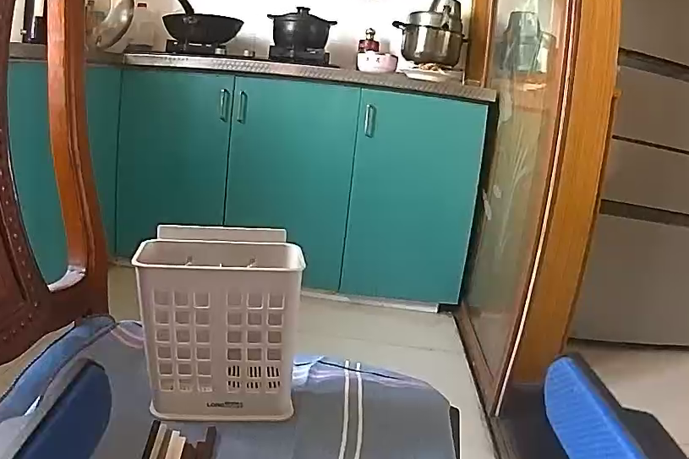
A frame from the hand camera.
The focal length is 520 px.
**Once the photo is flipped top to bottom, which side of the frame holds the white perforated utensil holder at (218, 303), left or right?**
left

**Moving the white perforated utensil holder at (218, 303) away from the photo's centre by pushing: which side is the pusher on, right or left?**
right

